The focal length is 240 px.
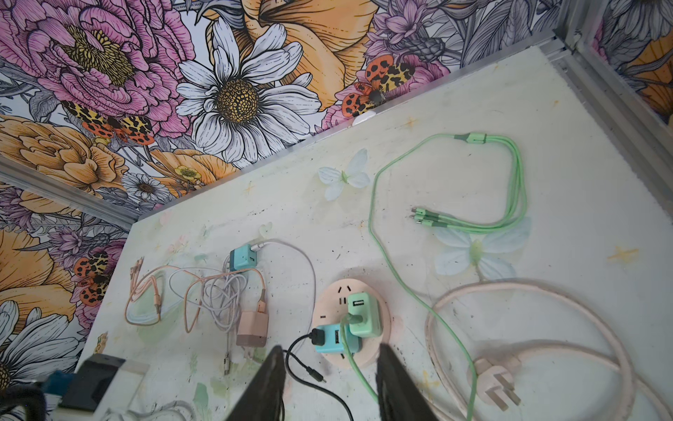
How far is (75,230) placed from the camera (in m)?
0.706

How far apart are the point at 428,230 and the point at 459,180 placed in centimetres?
8.3

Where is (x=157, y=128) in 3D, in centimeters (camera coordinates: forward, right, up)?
(53.2, -39.0, 20.0)

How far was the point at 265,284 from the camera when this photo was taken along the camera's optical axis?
425mm

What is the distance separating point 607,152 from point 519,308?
20.1 cm

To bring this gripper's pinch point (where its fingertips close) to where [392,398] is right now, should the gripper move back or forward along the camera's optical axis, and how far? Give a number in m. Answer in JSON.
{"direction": "back", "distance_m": 0.026}

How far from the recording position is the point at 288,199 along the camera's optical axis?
0.486 m

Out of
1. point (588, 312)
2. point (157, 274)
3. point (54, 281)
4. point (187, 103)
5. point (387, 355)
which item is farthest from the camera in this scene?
point (54, 281)

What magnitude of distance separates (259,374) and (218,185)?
67.3 cm

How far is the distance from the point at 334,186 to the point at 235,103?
268mm

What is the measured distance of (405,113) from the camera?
433 mm

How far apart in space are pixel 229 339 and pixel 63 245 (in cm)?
65.6

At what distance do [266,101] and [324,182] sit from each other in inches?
7.93

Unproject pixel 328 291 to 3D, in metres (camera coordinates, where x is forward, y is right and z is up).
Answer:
(0.329, -0.002, -0.089)

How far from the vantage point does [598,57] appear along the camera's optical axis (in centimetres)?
35.5

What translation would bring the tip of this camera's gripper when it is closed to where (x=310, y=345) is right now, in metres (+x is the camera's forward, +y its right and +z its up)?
(0.248, -0.028, -0.115)

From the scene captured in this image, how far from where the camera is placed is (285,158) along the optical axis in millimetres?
545

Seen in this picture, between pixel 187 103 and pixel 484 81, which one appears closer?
pixel 484 81

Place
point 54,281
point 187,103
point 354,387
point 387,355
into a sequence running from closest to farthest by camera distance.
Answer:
point 387,355
point 354,387
point 187,103
point 54,281

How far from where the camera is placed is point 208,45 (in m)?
0.397

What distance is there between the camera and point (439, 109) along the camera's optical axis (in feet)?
1.315

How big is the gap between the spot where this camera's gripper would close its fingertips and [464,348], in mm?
214

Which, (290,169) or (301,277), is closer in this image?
(301,277)

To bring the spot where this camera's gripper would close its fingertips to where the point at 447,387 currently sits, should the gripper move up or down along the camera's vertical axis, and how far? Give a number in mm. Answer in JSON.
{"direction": "down", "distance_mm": 113}

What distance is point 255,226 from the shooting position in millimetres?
499

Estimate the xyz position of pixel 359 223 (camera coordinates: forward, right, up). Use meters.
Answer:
(0.384, 0.048, -0.002)

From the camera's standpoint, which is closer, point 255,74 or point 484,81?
point 484,81
